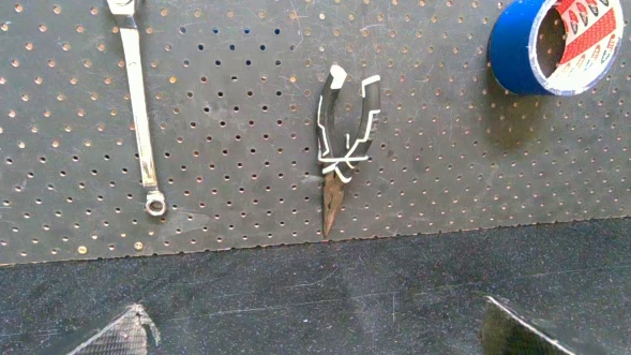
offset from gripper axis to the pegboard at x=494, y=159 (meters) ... right by 0.19, down by 0.06
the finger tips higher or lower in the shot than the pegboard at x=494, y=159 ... lower
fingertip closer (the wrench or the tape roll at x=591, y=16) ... wrench
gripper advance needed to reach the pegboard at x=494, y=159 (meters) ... 0.30
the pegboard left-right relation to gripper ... right
